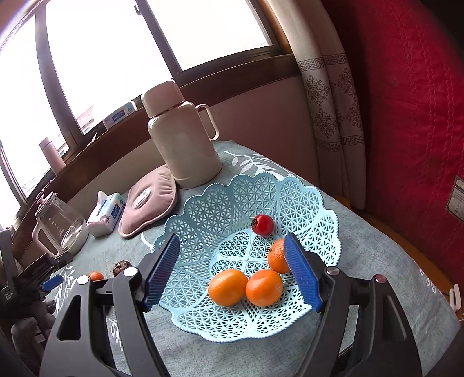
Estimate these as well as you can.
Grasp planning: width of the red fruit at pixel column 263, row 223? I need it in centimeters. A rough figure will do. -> 3
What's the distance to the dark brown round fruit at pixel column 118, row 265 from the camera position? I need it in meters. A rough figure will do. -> 0.25
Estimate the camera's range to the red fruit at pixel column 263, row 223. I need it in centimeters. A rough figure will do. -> 22
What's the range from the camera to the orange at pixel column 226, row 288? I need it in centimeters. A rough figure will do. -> 16
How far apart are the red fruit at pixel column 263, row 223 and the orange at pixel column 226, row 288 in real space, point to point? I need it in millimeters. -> 96
